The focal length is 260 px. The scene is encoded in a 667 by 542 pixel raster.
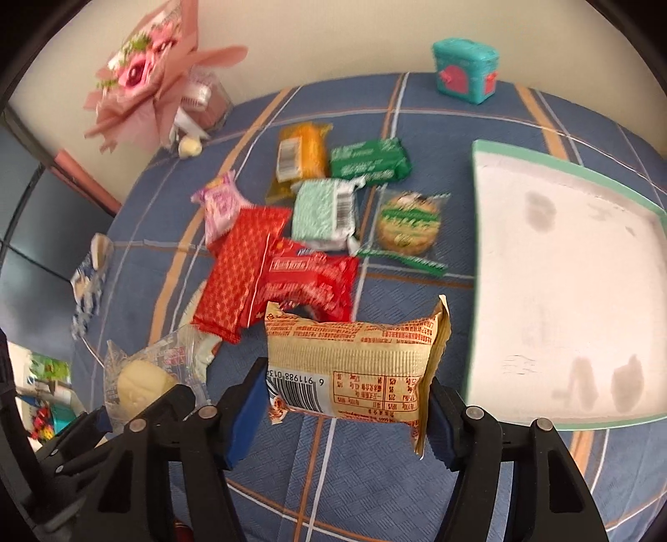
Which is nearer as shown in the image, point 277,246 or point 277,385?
point 277,385

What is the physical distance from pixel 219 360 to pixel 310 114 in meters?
0.345

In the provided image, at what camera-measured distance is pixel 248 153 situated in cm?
31.2

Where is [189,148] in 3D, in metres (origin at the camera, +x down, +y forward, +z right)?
(-0.272, 0.366, -0.278)

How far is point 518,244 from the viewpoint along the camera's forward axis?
16.9 centimetres

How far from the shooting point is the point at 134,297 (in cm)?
28.8

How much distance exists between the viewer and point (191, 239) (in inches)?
11.11

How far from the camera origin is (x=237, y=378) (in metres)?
0.201

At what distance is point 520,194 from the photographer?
18.1 cm

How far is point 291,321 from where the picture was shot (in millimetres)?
121

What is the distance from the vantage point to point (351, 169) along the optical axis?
0.700ft

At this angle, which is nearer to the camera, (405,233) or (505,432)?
(505,432)

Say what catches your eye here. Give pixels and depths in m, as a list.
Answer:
- tan packet (350,373): 0.097 m

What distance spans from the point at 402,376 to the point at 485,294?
0.381 ft

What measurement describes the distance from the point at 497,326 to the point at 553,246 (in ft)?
0.308

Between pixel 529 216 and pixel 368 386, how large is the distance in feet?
0.669

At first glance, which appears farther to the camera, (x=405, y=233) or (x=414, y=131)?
(x=414, y=131)

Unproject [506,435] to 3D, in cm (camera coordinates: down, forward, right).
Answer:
(4.8, 6.3, 5.7)
